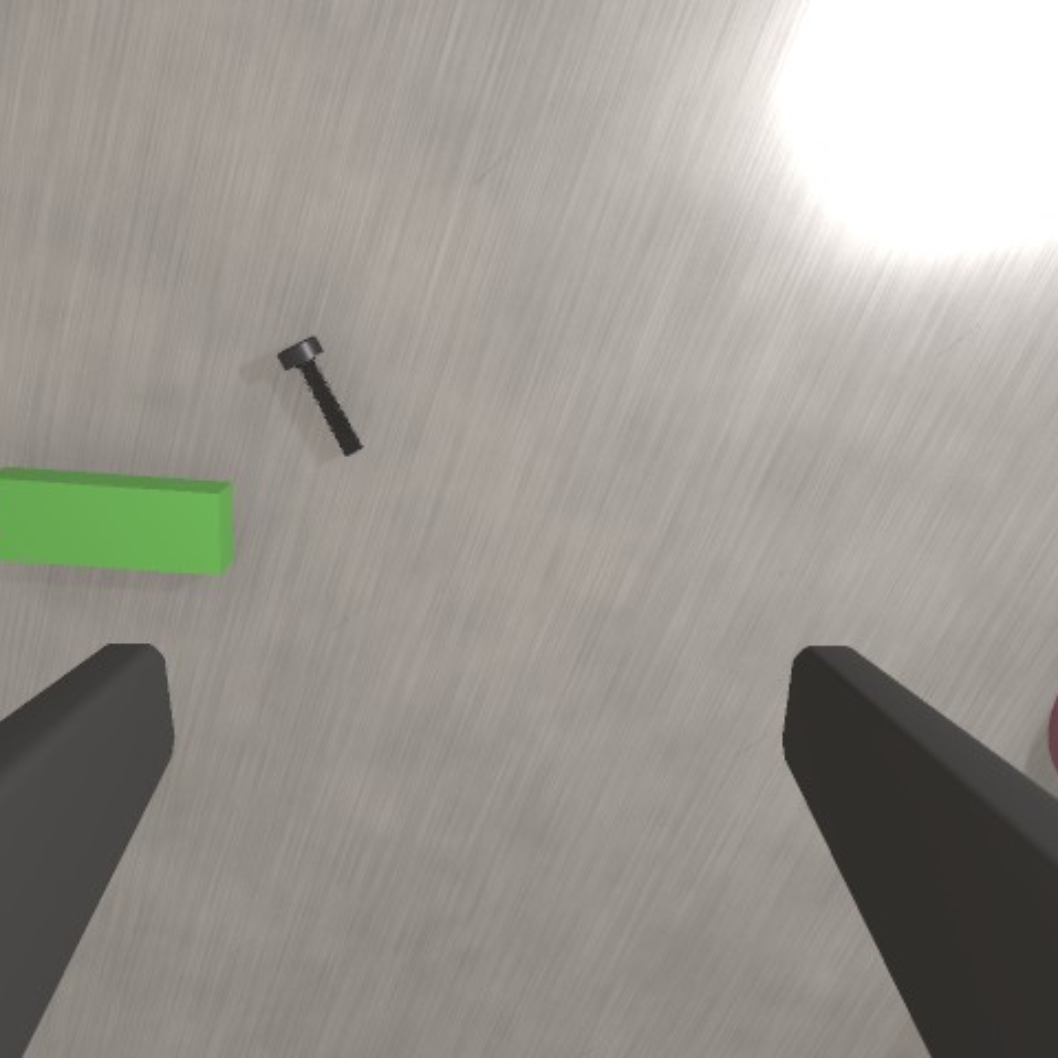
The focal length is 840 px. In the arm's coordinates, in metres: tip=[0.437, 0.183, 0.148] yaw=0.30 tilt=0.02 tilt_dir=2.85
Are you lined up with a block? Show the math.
Block: at (109, 521)
Going straight down, the gripper lands at: (487, 407)
Error right in the picture ≈ -0.136 m
Error up in the picture ≈ -0.038 m
Picture right, in the arm's axes = (cos(yaw), sin(yaw)) = (cos(0.30), sin(0.30)) = (0.955, 0.296)
Picture up, in the arm's axes = (-sin(yaw), cos(yaw)) = (-0.296, 0.955)
Move = error right × picture right + error up × picture up = -0.136 × (0.955, 0.296) + (-0.038) × (-0.296, 0.955) = (-0.119, -0.077) m
Target = tip + move = (0.437, 0.183) + (-0.119, -0.077) = (0.318, 0.106) m
Length of the move = √((-0.119)² + (-0.077)²) = 0.142 m
Lined up (within 0.02 m)? 0.142 ≥ 0.02, so no
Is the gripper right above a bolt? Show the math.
Bolt: at (320, 391)
Going straight down, the gripper lands at: (487, 407)
Error right in the picture ≈ -0.058 m
Error up in the picture ≈ 0.008 m
Picture right, in the arm's axes = (cos(yaw), sin(yaw)) = (cos(0.30), sin(0.30)) = (0.955, 0.296)
Picture up, in the arm's axes = (-sin(yaw), cos(yaw)) = (-0.296, 0.955)
Move = error right × picture right + error up × picture up = -0.058 × (0.955, 0.296) + 0.008 × (-0.296, 0.955) = (-0.058, -0.010) m
Target = tip + move = (0.437, 0.183) + (-0.058, -0.010) = (0.379, 0.173) m
Length of the move = √((-0.058)² + (-0.010)²) = 0.059 m
Lined up (within 0.02 m)? 0.059 ≥ 0.02, so no
